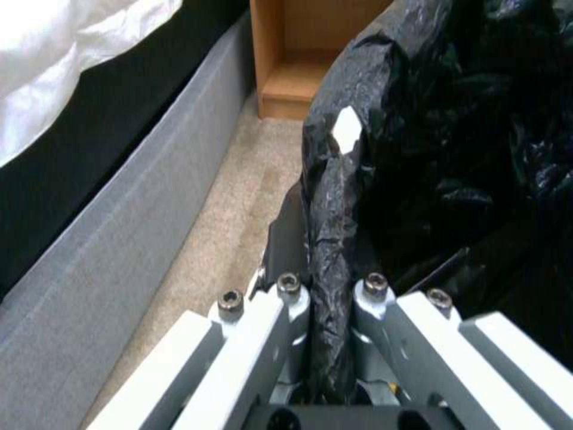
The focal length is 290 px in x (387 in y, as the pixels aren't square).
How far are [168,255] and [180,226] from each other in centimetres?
5.6

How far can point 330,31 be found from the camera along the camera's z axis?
3.351 ft

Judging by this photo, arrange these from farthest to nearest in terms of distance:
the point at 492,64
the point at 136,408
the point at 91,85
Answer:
the point at 91,85 > the point at 492,64 > the point at 136,408

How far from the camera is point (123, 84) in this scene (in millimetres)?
486

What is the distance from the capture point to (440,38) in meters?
0.137

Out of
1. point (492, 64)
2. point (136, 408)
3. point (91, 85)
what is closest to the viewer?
point (136, 408)

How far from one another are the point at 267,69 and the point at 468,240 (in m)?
0.829

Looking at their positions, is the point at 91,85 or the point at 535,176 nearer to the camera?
the point at 535,176

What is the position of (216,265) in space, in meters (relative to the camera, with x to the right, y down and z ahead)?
(-0.145, 0.078, 0.604)

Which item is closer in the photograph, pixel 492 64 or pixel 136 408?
pixel 136 408

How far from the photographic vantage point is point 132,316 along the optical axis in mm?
502

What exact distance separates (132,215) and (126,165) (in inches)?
2.73

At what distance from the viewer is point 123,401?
0.206ft

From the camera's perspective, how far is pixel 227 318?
91mm

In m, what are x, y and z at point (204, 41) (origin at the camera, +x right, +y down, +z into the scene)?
(-0.208, -0.329, 0.729)

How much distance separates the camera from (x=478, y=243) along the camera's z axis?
195 millimetres

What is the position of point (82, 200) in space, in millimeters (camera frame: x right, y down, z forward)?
(-305, -16, 428)

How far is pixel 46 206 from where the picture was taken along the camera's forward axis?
1.235 ft

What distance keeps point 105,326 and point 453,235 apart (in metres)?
0.484

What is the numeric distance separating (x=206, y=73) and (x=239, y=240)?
32.9cm

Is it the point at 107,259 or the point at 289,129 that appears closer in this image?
the point at 107,259

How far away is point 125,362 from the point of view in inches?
19.09

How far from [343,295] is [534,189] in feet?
0.509
